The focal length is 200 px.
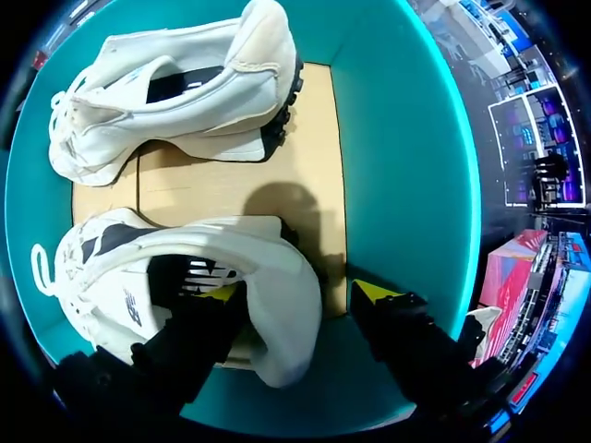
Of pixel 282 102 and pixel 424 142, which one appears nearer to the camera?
pixel 424 142

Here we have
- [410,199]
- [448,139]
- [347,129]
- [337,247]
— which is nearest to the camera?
[448,139]

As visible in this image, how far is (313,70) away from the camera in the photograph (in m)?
0.178

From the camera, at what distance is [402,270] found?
0.345ft

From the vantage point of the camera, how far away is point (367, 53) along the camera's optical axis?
0.107 m

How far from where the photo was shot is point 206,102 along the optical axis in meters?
0.078

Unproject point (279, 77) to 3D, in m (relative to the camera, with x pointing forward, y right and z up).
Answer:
(0.088, -0.011, 0.073)

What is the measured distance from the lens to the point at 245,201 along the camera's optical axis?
0.170m

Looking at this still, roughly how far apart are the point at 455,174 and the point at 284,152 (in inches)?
5.64

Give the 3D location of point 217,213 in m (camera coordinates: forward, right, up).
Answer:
(0.165, -0.074, -0.001)

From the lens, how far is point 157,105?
69 millimetres

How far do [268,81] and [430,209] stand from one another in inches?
4.10

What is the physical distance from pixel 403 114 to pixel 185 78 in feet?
0.544

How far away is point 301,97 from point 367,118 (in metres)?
0.082

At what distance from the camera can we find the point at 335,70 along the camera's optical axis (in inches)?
6.65

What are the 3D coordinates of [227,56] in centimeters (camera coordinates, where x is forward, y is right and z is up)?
(6.3, -3.3, 7.0)

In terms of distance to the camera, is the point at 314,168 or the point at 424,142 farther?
the point at 314,168

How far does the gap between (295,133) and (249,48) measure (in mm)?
116

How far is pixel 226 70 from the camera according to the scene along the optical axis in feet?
0.223

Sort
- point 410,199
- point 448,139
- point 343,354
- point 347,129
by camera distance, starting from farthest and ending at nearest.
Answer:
point 347,129 → point 343,354 → point 410,199 → point 448,139

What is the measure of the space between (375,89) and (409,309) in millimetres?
137

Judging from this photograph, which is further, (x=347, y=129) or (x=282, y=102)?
(x=347, y=129)

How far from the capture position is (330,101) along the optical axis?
183 mm
